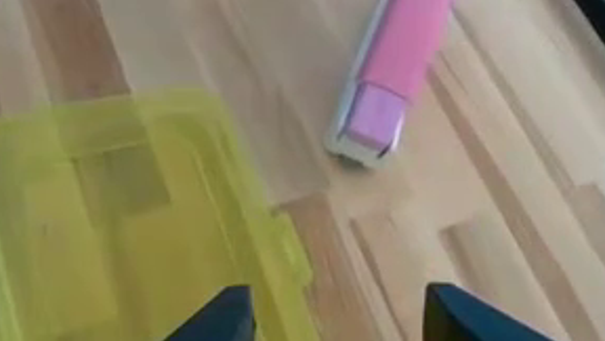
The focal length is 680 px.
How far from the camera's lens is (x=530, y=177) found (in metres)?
0.422

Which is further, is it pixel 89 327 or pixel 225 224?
pixel 225 224

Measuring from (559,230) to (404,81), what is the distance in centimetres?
13.5

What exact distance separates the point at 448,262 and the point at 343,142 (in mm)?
90

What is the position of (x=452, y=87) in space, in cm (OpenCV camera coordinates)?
(9.6, -5.3, 44.3)

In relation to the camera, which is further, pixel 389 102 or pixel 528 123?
pixel 528 123

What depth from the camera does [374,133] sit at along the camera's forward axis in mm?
367

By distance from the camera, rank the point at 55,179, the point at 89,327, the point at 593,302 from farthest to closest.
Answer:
the point at 593,302, the point at 55,179, the point at 89,327

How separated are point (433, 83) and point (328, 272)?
151 mm

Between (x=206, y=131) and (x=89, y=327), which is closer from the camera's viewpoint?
(x=89, y=327)

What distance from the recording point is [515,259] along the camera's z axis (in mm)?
393

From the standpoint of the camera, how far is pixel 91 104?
1.272 ft

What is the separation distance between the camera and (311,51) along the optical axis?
435mm

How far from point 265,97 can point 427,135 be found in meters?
0.102

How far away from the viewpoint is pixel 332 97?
1.384ft

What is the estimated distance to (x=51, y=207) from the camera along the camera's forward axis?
0.355 meters

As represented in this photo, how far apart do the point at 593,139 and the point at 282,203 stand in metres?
0.212

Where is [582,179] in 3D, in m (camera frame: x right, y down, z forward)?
(0.174, 0.006, 0.428)

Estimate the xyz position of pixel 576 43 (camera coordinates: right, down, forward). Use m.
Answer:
(0.191, -0.088, 0.482)

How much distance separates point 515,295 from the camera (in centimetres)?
38.2

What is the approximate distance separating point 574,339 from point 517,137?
0.129 metres

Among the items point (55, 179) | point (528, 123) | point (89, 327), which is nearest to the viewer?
point (89, 327)

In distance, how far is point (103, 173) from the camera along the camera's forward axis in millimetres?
370
